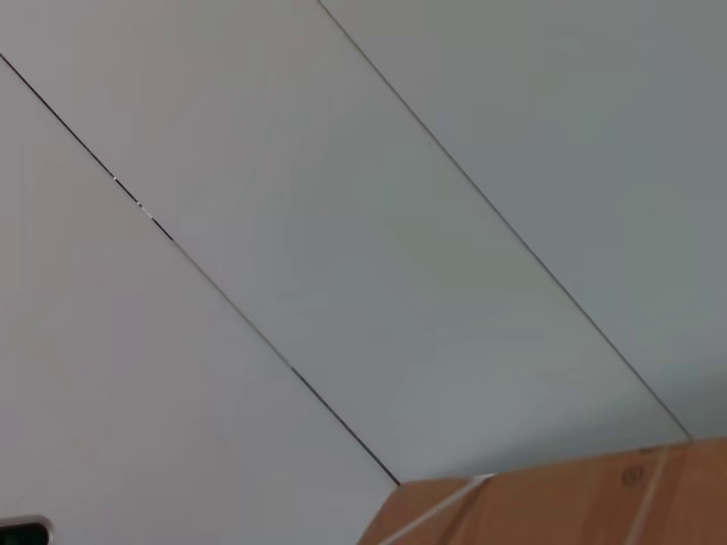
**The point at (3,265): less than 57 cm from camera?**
No

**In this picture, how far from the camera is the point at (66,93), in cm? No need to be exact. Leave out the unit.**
68

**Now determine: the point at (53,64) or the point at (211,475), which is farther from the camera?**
point at (211,475)

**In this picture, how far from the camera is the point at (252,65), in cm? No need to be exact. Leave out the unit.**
63

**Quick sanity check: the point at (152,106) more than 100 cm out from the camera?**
No

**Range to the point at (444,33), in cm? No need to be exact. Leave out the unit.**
57

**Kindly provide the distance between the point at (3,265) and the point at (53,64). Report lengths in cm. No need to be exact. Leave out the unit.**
25

